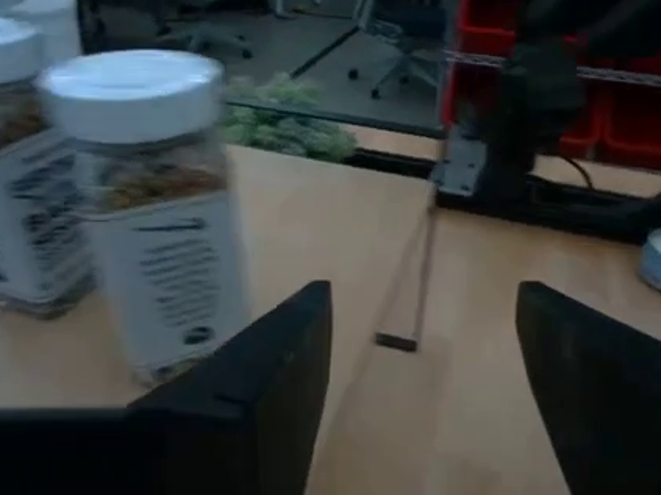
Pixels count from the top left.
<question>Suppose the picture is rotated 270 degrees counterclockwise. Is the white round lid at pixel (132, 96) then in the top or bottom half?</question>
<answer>top</answer>
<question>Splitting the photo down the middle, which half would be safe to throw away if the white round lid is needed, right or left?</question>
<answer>right</answer>
